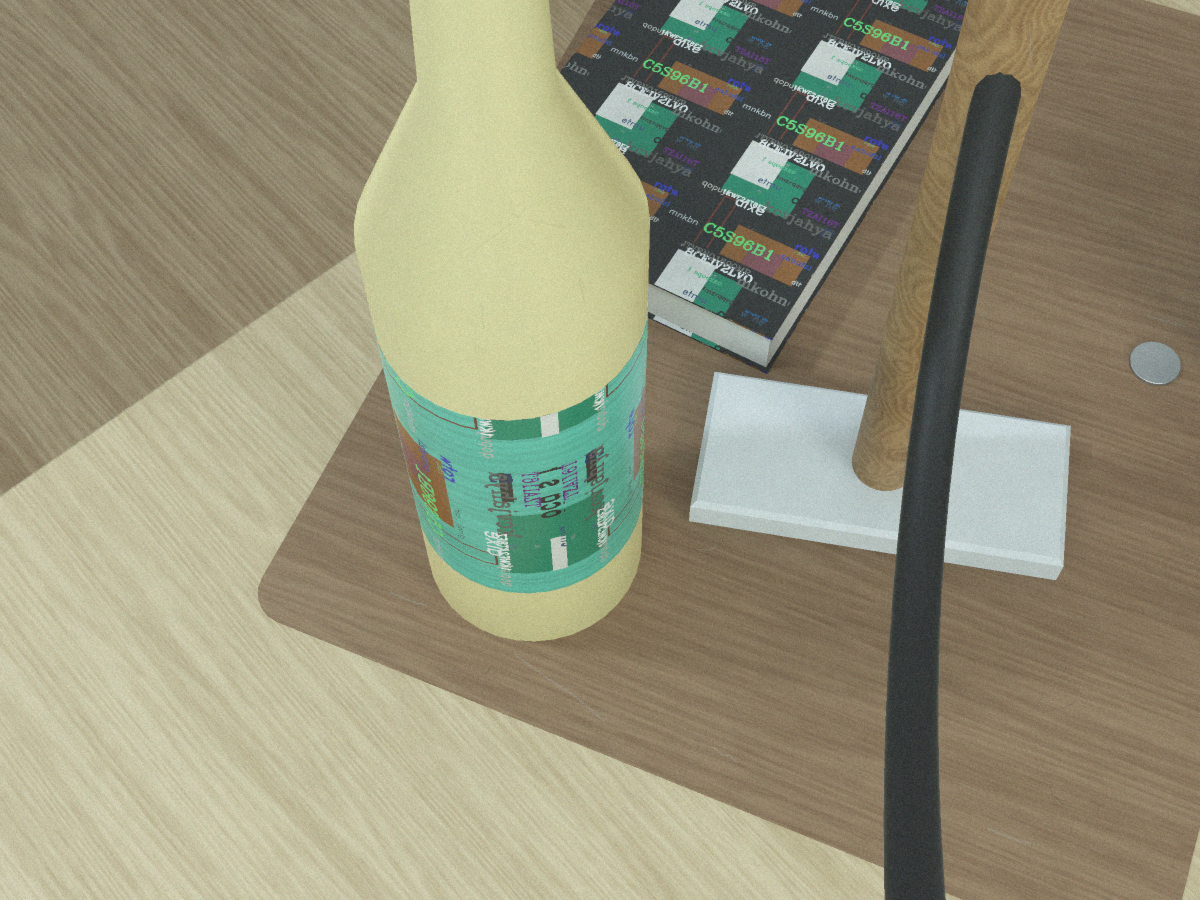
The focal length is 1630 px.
1. i need the depth for the spot at (822,622)
Measure in cm.
approx. 56.3 cm
2. Estimate the true distance between the spot at (568,67) and the coin @ (1154,363). Measure in cm.
approx. 25.7 cm
3. The spot at (326,632) — depth? Measure in cm.
approx. 56.4 cm
4. From the camera, how far is the coin @ (1154,363)? Measure in cm.
approx. 61.1 cm
